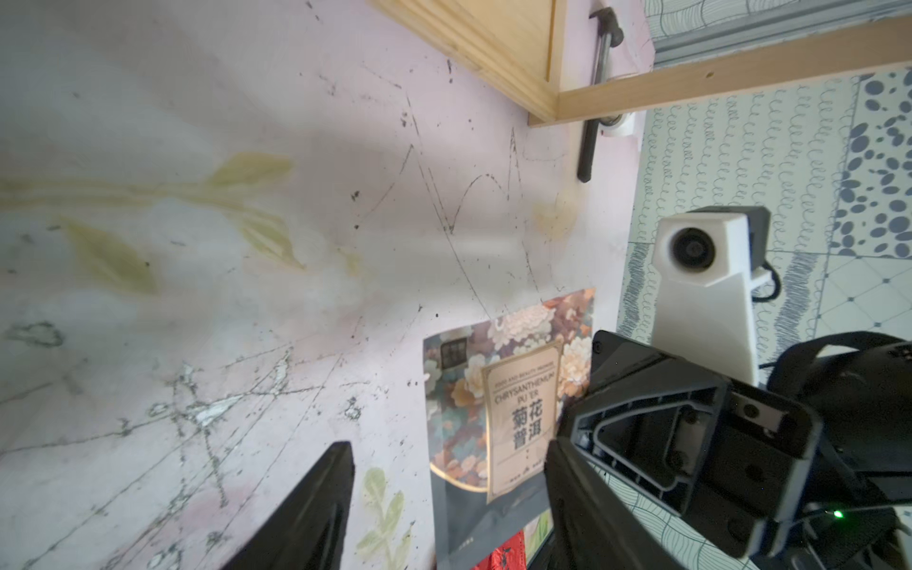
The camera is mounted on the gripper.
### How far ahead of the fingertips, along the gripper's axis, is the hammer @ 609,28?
355 millimetres.

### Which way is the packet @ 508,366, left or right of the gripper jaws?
Right.

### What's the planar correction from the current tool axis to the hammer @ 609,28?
Right: 171 millimetres, up: 156 millimetres.

